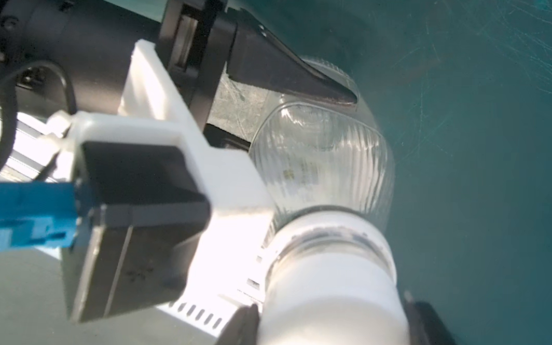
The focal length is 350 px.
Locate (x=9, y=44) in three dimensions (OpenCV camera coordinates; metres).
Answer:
(-0.117, -0.054, 0.167)

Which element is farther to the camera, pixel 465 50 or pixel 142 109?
pixel 465 50

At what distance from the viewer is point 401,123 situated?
31.1 centimetres

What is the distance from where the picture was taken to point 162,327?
446 mm

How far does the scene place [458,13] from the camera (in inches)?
10.46

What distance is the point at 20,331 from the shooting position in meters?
0.46

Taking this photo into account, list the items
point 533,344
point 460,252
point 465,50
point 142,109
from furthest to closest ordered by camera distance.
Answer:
1. point 533,344
2. point 460,252
3. point 465,50
4. point 142,109

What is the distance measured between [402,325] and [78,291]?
0.268ft

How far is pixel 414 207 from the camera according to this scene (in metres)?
0.35

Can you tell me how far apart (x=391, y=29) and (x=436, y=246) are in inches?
8.65

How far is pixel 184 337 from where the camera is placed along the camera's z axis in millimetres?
450

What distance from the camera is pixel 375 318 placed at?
0.08 m

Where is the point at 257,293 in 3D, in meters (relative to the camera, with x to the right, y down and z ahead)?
(-0.017, 0.122, 0.411)

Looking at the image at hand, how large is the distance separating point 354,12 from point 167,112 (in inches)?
8.19

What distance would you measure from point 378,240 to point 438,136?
9.86 inches

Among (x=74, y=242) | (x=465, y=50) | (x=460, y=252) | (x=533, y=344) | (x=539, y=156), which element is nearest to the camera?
(x=74, y=242)

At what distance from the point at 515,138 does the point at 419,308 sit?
0.30 meters

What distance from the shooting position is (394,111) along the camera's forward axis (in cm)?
30.7

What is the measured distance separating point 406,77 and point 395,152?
6.9 cm

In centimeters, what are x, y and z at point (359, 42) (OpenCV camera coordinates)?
(7.3, -10.5, 28.5)

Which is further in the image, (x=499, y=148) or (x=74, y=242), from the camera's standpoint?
(x=499, y=148)

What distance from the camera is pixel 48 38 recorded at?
16.7cm

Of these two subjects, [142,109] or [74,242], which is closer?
[74,242]
